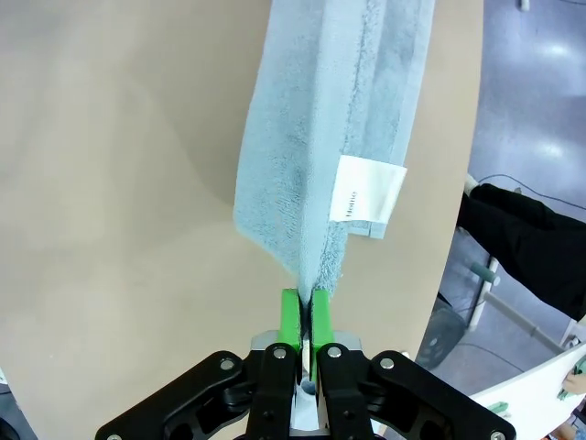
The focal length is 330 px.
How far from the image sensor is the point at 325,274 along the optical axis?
14.6 cm

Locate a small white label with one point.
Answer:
(366, 187)

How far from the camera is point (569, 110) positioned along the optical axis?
59.10 inches

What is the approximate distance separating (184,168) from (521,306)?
2.385m

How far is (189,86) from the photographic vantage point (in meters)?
0.261

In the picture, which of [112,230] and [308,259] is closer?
[308,259]

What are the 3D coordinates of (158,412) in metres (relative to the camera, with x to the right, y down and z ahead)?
(-0.037, 0.050, 0.075)

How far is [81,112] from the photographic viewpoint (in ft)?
0.792

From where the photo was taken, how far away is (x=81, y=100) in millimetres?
238

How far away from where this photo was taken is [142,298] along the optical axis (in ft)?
1.016

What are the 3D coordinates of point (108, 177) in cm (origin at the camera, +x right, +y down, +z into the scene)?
(-16.8, -4.4, 26.6)

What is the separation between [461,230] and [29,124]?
1.690 metres

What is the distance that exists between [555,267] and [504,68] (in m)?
1.101

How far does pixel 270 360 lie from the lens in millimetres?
98

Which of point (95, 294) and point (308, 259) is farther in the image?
point (95, 294)

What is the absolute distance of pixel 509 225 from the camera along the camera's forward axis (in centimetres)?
95.1

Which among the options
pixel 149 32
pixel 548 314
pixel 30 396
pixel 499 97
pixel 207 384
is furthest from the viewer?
pixel 548 314

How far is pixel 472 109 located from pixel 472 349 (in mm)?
2017
